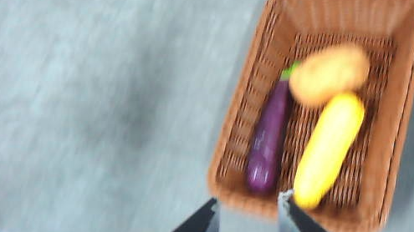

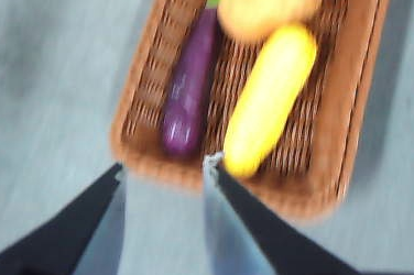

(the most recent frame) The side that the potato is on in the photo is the right.
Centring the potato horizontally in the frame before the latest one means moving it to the left.
